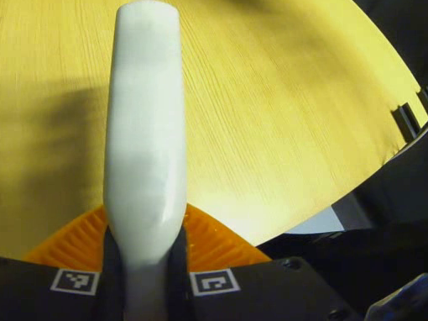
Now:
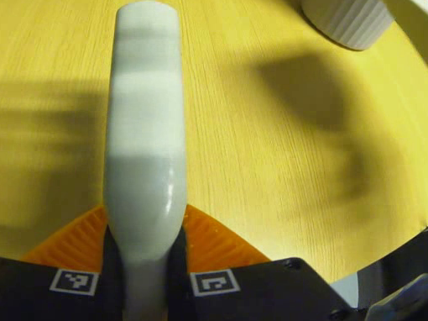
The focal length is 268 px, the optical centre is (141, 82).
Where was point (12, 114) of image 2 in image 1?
out of view
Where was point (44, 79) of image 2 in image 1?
out of view
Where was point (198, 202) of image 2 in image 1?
hidden
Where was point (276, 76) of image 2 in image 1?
hidden
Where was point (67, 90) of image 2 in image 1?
out of view
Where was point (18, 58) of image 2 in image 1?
out of view
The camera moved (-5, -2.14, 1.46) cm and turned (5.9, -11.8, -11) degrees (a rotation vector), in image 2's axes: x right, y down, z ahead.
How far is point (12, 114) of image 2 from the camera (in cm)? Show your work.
Same point in image 1: out of view, so can't triangulate
Depth by eye: about 28.0 cm
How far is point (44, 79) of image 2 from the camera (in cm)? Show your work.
Same point in image 1: out of view, so can't triangulate
Depth by eye: about 31.5 cm
